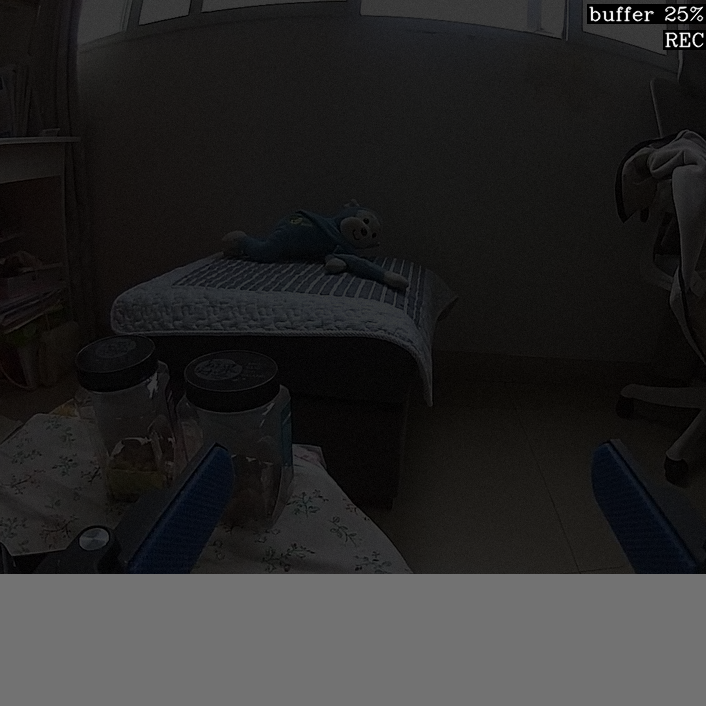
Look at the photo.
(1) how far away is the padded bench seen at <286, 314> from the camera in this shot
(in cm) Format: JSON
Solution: {"value_cm": 69.1}
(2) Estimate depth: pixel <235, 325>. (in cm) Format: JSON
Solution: {"value_cm": 68.7}
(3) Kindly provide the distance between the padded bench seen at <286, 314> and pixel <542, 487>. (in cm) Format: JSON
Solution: {"value_cm": 63.9}
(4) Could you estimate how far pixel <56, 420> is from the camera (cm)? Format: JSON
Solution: {"value_cm": 53.2}
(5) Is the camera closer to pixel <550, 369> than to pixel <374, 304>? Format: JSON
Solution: {"value": false}
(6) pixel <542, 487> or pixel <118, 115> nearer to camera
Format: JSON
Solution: {"value": "pixel <542, 487>"}
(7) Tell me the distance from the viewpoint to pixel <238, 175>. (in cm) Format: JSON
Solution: {"value_cm": 125.0}
